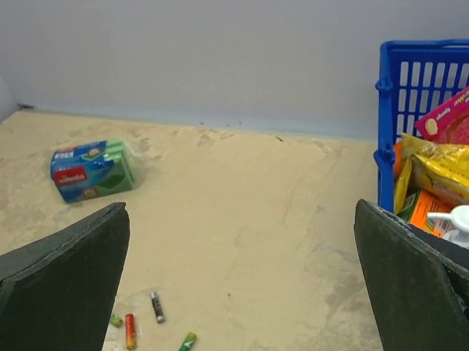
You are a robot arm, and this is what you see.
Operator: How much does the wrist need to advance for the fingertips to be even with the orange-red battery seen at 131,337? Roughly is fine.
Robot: About 6 centimetres
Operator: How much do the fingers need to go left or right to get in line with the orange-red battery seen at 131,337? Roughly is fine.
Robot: Left by 14 centimetres
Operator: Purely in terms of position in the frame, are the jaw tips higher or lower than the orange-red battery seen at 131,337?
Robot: Higher
